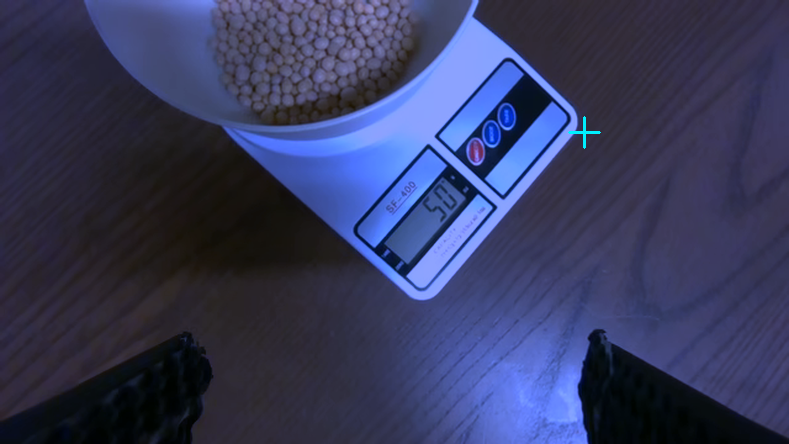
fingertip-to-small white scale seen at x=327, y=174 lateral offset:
left by 1.6 inches
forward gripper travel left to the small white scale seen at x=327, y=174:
6.0 inches
